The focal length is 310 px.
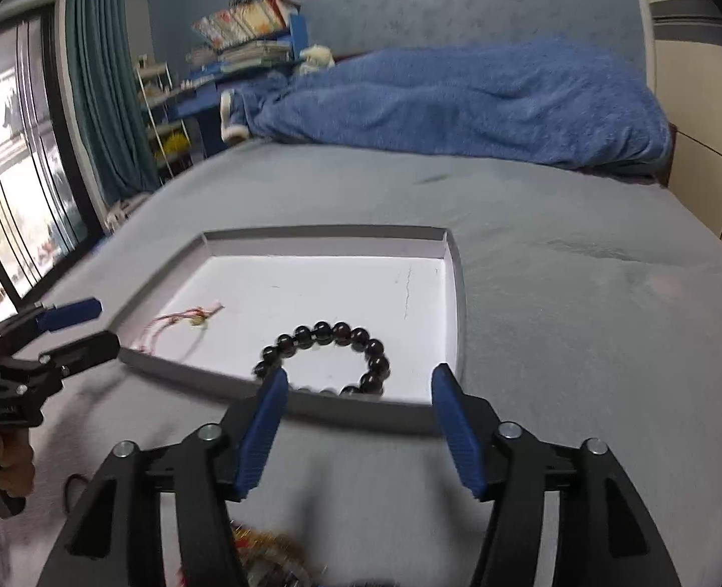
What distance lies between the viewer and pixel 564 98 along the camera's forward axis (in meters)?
0.536

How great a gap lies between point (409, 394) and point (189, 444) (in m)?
0.145

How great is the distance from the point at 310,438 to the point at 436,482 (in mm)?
78

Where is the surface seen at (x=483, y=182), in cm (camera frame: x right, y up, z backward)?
(21.2, 19.2, -48.2)

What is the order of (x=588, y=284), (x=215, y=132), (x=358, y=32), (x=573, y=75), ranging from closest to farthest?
(x=588, y=284), (x=573, y=75), (x=358, y=32), (x=215, y=132)

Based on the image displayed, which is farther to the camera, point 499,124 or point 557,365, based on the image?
point 499,124

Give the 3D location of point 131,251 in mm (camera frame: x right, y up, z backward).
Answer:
(-393, 74, -418)

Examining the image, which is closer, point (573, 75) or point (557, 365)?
point (557, 365)

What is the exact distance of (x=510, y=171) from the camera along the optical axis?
53.6 centimetres

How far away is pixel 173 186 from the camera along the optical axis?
60.9cm

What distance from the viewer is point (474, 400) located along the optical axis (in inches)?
3.45

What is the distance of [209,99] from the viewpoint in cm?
117.1

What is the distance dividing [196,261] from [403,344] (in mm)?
266

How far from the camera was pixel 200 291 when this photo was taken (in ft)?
0.988

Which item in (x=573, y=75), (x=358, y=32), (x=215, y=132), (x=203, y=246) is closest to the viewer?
(x=203, y=246)

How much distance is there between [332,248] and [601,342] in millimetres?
271

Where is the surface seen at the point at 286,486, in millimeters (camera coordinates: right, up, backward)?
(-42, -108, -144)

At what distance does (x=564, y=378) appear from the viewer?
0.577 feet

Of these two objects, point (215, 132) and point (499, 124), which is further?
point (215, 132)

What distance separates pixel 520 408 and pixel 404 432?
7.6cm

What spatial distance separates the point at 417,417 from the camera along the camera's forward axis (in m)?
0.149

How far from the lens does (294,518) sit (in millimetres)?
129

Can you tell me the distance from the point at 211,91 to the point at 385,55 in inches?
34.52
